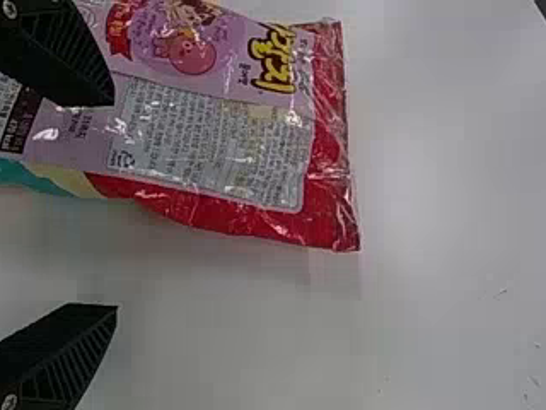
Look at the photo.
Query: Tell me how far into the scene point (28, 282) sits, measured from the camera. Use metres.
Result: Looks like 0.175m.
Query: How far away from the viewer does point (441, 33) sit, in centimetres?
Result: About 39.9cm.
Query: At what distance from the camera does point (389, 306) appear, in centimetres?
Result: Somewhere near 22.2cm.
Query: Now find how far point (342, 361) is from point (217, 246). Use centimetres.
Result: I get 9.1cm.
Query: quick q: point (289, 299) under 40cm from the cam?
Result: Yes.
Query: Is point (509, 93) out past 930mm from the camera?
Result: No.
